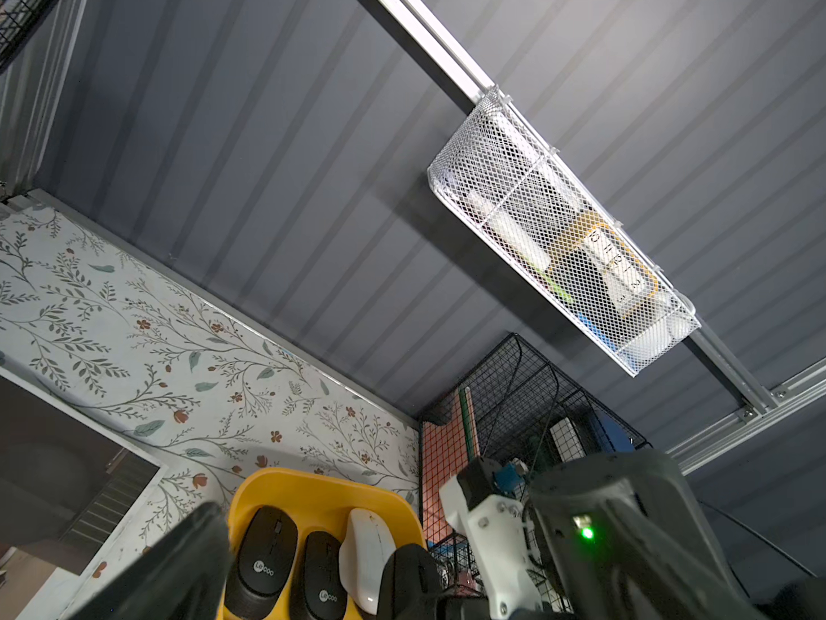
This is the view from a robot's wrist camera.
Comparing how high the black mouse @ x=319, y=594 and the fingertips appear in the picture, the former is lower.
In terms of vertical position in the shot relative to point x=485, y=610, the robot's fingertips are further up.
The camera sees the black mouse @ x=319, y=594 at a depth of 38 centimeters.
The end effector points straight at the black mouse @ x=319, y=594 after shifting 9 centimeters left and 32 centimeters down.
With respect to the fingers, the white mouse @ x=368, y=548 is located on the left.
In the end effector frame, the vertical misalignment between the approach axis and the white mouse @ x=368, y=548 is 33 centimeters down.
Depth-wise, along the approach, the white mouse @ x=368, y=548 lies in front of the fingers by 20 centimeters.
